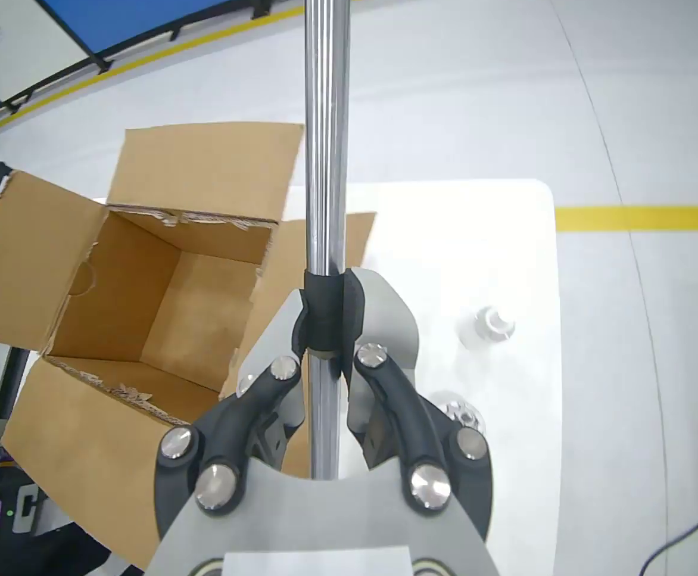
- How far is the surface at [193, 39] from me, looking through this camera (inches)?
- 71.6 inches
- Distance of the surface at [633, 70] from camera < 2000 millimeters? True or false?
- true
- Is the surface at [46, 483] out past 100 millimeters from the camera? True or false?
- true
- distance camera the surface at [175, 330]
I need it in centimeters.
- 48.7 centimeters
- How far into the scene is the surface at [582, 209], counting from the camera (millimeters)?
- 981 millimeters
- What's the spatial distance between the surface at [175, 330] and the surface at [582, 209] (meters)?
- 1.262 meters
